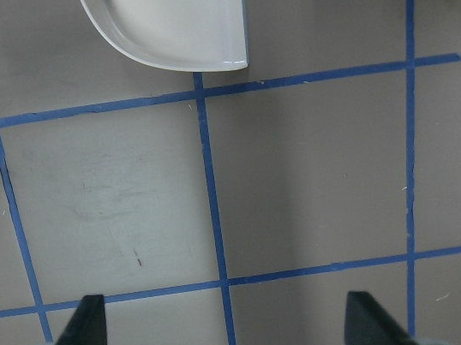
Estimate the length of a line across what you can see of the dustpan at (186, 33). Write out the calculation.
Actual size: about 15.4 cm
Edge pixels: (100, 33), (244, 33)
Size in the image = 244 - 100 = 144 px
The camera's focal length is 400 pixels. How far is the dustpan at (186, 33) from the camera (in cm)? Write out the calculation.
Distance = focal length * actual size / size in the image = 400 * 15.4 / 144 = 42.8 cm
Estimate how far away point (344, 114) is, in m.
0.465
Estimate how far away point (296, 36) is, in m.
0.444
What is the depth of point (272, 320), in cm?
53.0
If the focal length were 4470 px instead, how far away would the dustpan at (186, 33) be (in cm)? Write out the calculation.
Distance = focal length * actual size / size in the image = 4470 * 15.4 / 144 = 478.0 cm
